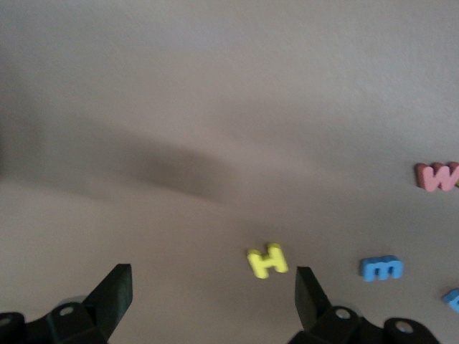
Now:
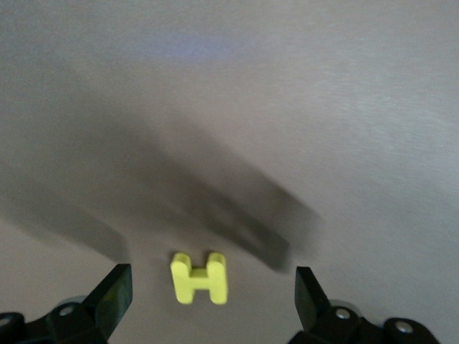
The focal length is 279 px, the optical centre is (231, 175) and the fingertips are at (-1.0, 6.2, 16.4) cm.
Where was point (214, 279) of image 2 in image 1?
[276, 258]
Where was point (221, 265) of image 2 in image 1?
[279, 249]
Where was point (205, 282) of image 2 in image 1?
[271, 262]
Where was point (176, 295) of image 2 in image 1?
[255, 274]
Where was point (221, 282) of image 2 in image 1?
[281, 259]
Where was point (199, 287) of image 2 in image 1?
[267, 266]
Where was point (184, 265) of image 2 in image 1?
[256, 255]
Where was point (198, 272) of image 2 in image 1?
[265, 257]
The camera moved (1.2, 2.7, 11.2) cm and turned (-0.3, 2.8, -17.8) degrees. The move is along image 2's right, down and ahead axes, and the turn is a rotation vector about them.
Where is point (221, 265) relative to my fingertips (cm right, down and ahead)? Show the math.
Match in image 1: (279, 249)
Lens distortion: small, but the parallax is too slight for a reliable depth
Estimated depth ≈ 15.2 cm
Right of the camera = (x - centre x) * depth / focal length = (221 - 231) * 15.2 / 279 = -0.5 cm
Down from the camera = (y - centre y) * depth / focal length = (265 - 175) * 15.2 / 279 = 4.9 cm
From the fingertips = (right, down, depth) - fingertips = (-0.5, 4.9, 15.2) - (-1.0, 6.2, 16.4) = (0.5, -1.3, -1.2) cm
Is that point where the fingertips would close? maybe
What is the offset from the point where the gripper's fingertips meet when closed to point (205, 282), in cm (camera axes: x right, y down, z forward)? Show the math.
Match in image 1: (271, 262)
Lens distortion: small, but the parallax is too slight for a reliable depth
Estimated depth ≈ 15.7 cm
Right of the camera = (x - centre x) * depth / focal length = (205 - 231) * 15.7 / 279 = -1.5 cm
Down from the camera = (y - centre y) * depth / focal length = (282 - 175) * 15.7 / 279 = 6.0 cm
From the fingertips = (right, down, depth) - fingertips = (-1.5, 6.0, 15.7) - (-1.0, 6.2, 16.4) = (-0.5, -0.2, -0.7) cm
Is that point where the fingertips would close? yes
